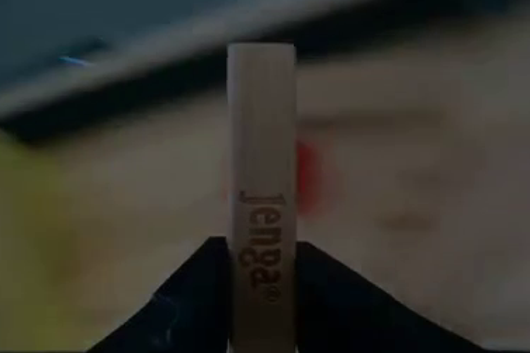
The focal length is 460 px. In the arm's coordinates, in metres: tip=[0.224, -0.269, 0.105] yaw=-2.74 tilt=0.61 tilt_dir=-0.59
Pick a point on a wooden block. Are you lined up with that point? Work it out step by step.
Wooden block: pixel (262, 206)
Going straight down, the gripper lands at: (263, 255)
Gap right in the image ~ 0.003 m
Gap up in the image ~ 0.011 m
Image right, in the arm's axes = (cos(yaw), sin(yaw)) = (cos(-2.74), sin(-2.74)) = (-0.920, -0.391)
Image up, in the arm's axes = (-sin(yaw), cos(yaw)) = (0.391, -0.920)
Move = gap right * image right + gap up * image up = 0.003 * (-0.920, -0.391) + 0.011 * (0.391, -0.920) = (0.002, -0.011) m
Target = tip + move = (0.224, -0.269) + (0.002, -0.011) = (0.226, -0.280) m
Distance to move = sqrt(0.002**2 + (-0.011)**2) = 0.011 m
Lined up (within 0.02 m)? 0.011 < 0.02, so yes
